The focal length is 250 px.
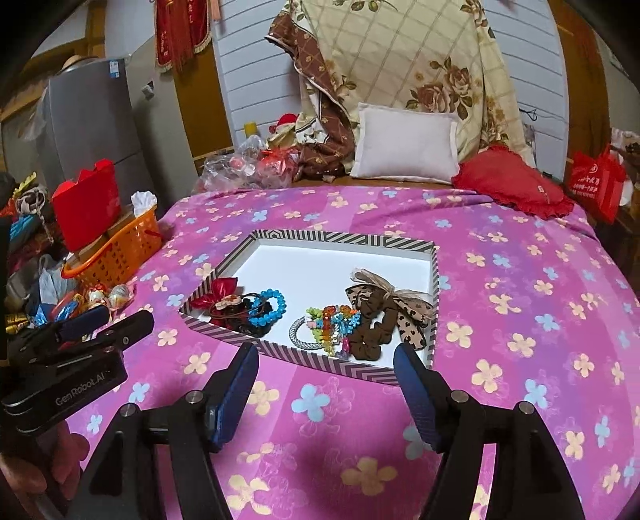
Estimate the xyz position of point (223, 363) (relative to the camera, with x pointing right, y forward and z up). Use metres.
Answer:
(-0.123, 0.280, -0.099)

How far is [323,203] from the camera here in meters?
0.612

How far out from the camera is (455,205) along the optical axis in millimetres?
513

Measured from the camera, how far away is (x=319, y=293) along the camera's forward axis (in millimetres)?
350

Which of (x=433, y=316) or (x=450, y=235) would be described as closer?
(x=433, y=316)

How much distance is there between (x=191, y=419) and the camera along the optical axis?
0.064m

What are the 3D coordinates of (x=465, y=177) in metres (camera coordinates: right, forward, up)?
(0.475, 0.660, 0.354)

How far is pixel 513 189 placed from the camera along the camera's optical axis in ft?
1.666

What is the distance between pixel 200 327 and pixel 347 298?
20.6 cm

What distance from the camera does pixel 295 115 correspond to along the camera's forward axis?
95.9 cm

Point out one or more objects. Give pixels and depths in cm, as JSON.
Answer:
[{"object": "flowered bedspread", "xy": [520, 280], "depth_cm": 30.7}, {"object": "leopard-print bow", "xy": [412, 316], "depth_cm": 25.2}]

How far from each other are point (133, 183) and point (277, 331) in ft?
4.510

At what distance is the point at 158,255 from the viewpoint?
0.548 meters

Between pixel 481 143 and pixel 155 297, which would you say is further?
pixel 481 143

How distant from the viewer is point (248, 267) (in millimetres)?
426

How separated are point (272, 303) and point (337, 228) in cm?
20.9

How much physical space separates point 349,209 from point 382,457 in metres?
0.504

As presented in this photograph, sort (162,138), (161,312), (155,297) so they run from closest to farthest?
(161,312), (155,297), (162,138)
